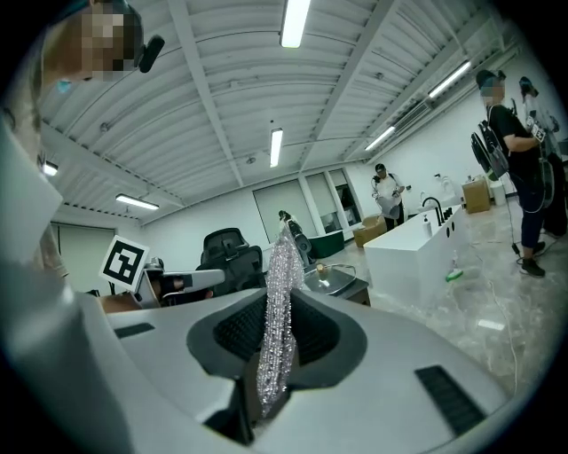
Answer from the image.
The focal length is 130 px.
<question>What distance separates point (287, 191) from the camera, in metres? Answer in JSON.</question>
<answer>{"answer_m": 4.228}</answer>
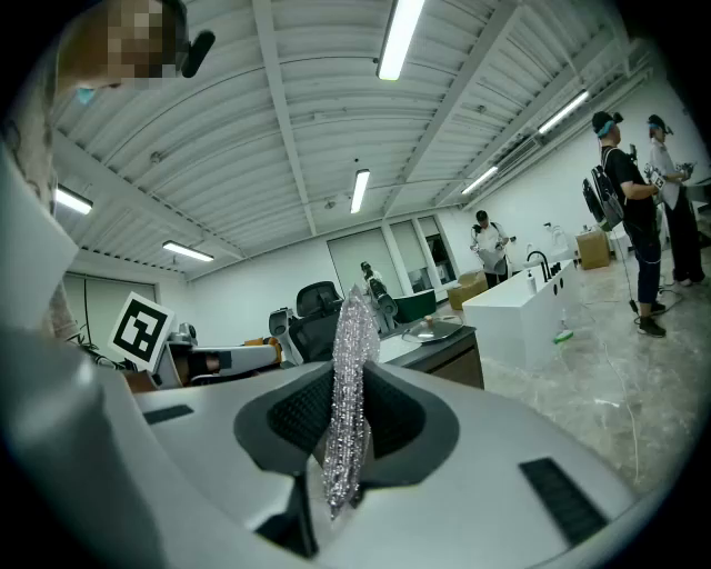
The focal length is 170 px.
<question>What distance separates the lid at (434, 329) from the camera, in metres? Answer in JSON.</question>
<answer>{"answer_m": 0.729}</answer>
